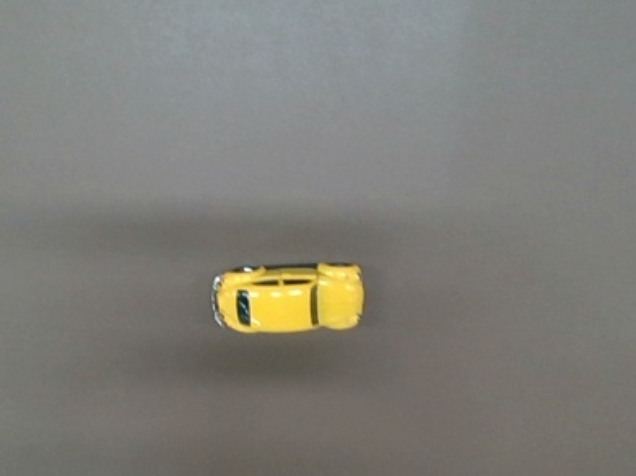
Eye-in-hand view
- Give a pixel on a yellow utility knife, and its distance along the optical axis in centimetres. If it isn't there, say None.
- None
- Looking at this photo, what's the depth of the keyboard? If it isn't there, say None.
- None
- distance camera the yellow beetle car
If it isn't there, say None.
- 43.4 centimeters
